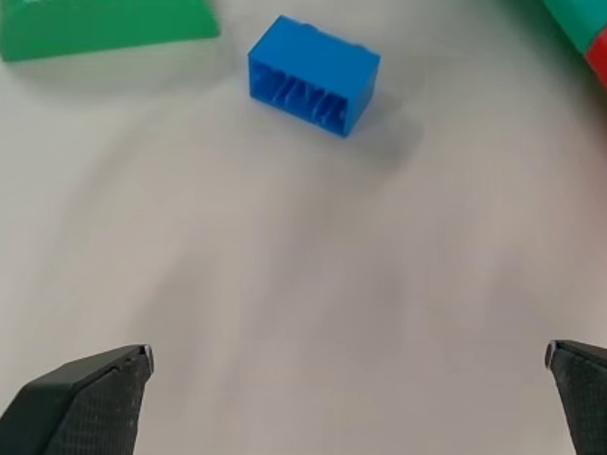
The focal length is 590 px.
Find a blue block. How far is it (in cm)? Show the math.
Location: (313, 76)
Edges: (251, 48), (370, 100)
Span in pixels = sqrt((370 - 251)**2 + (100 - 48)**2) = 130 px
Actual span ~ 3.8 cm
Distance = focal length * actual span / span in pixels = 590 * 3.8 / 130 = 17.2 cm
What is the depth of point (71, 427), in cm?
7.0
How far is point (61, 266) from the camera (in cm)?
15.5
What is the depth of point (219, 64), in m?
0.184
